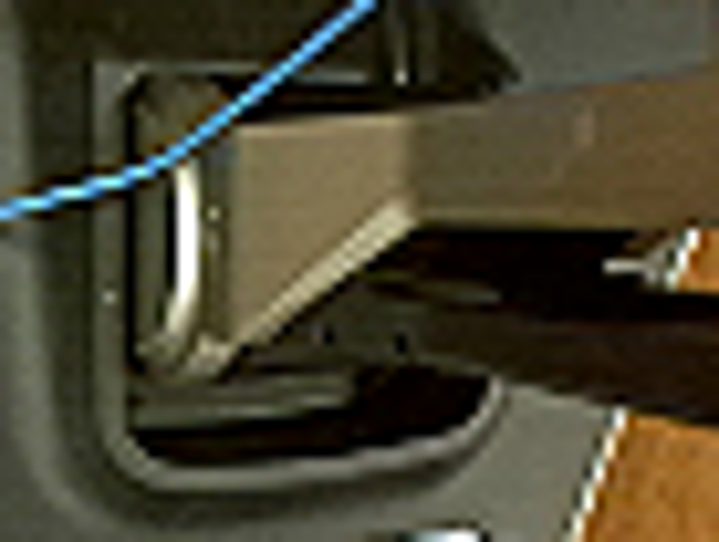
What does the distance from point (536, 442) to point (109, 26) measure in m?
0.313

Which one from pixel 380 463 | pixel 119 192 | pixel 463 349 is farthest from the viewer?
pixel 380 463

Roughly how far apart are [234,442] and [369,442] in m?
0.064

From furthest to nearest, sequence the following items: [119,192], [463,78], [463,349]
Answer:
1. [463,78]
2. [119,192]
3. [463,349]

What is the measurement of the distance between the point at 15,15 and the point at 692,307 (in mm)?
282

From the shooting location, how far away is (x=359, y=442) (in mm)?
448

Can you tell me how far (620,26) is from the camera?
1.912 feet

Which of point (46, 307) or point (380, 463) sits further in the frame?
point (380, 463)

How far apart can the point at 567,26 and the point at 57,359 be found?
34.4cm

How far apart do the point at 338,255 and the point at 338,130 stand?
0.120ft

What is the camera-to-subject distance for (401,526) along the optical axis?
19.17 inches

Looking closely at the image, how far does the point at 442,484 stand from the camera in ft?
1.644

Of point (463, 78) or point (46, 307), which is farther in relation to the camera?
point (463, 78)

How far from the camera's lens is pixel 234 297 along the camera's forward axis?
318mm

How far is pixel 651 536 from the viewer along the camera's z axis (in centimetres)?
114.7

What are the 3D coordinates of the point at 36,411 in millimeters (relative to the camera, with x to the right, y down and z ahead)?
(-134, 58, 374)

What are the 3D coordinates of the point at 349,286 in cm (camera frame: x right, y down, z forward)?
(-0.4, 0.5, 29.4)

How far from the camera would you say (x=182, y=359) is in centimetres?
34.8

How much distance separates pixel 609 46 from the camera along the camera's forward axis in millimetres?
578

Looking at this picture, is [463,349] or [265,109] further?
[265,109]

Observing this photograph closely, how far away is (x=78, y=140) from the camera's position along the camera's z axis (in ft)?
1.250

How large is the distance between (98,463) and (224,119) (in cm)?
16.7

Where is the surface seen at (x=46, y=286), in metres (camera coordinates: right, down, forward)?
(-0.128, 0.006, 0.374)
